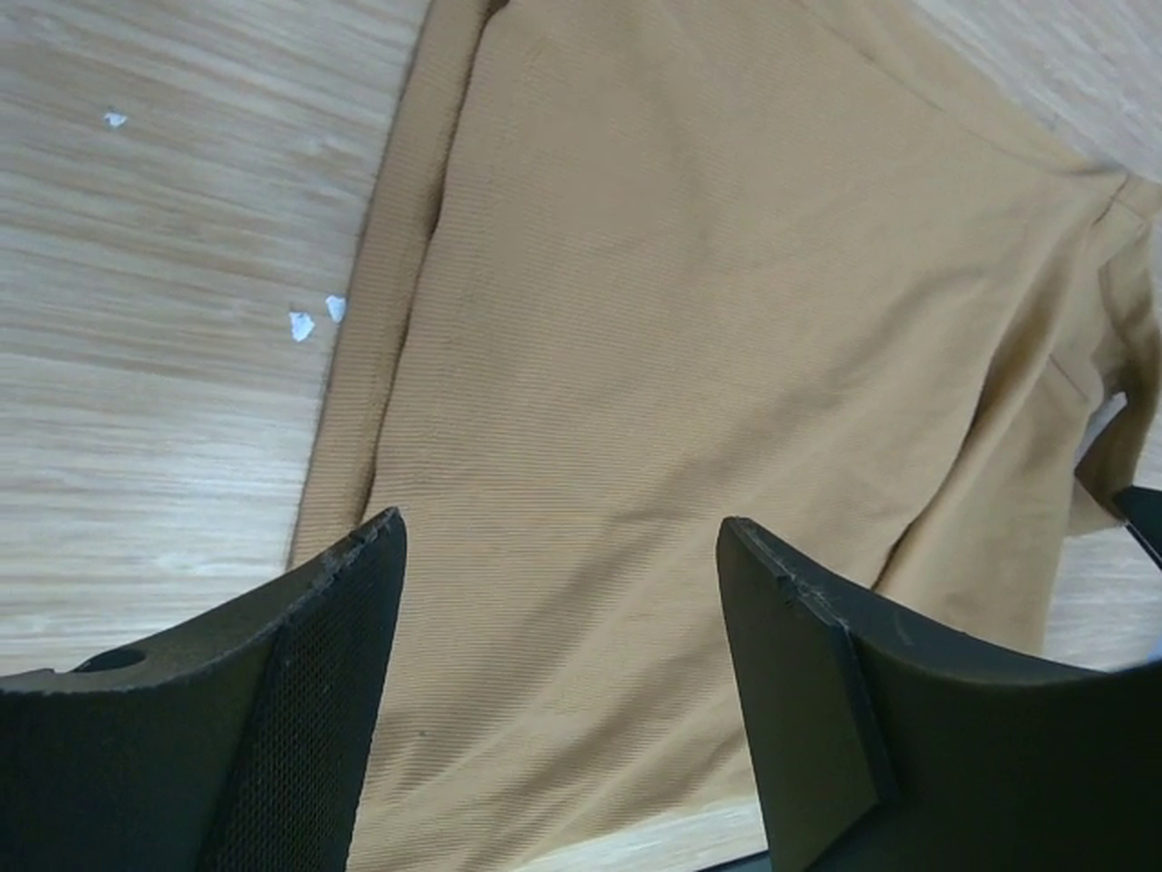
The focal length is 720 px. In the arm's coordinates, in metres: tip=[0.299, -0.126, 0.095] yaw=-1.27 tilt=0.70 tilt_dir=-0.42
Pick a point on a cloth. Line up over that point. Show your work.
Cloth: pixel (703, 262)
Where the gripper would land: (435, 413)
Error right in the image: about 0.097 m
Error up in the image: about 0.040 m
Image right, in the arm's axes = (cos(yaw), sin(yaw)) = (cos(-1.27), sin(-1.27)) = (0.296, -0.955)
Image up, in the arm's axes = (-sin(yaw), cos(yaw)) = (0.955, 0.296)
Move = error right * image right + error up * image up = 0.097 * (0.296, -0.955) + 0.040 * (0.955, 0.296) = (0.067, -0.081) m
New position = tip + move = (0.299, -0.126) + (0.067, -0.081) = (0.366, -0.207) m
Distance to move = sqrt(0.067^2 + (-0.081)^2) = 0.105 m
Lined up before moving (within 0.02 m)? 0.105 >= 0.02, so no
